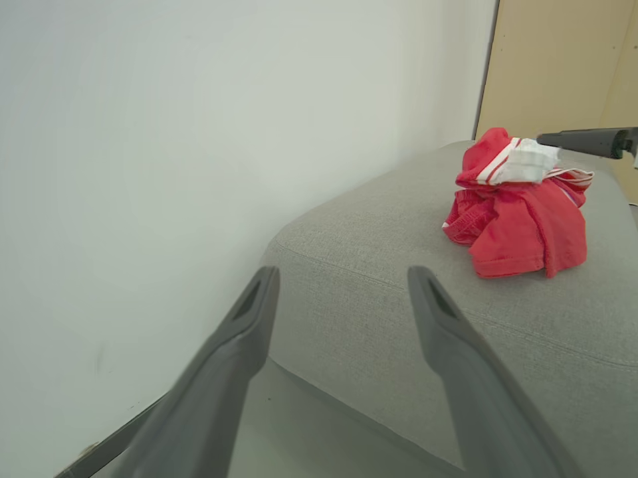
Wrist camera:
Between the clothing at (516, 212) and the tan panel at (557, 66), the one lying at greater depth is the tan panel.
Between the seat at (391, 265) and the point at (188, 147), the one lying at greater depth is the point at (188, 147).
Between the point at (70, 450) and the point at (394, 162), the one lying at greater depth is the point at (394, 162).
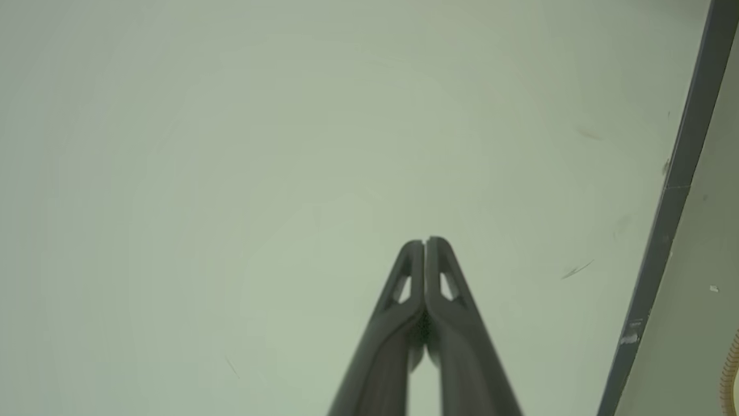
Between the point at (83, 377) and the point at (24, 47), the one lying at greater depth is the point at (83, 377).
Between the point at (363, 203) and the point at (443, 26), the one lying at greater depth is the point at (363, 203).
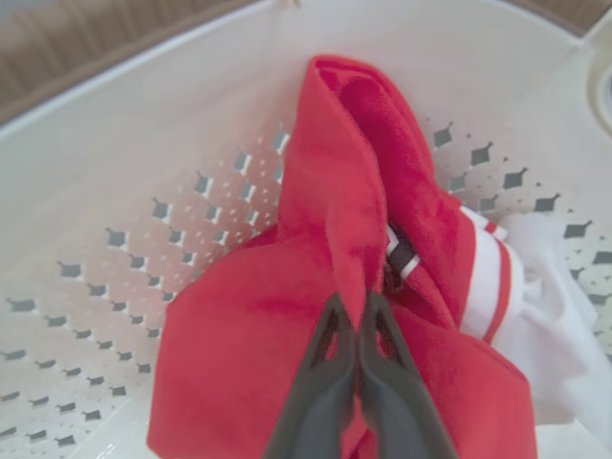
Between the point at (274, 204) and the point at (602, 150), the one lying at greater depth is the point at (274, 204).
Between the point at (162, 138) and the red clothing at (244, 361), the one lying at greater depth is the red clothing at (244, 361).
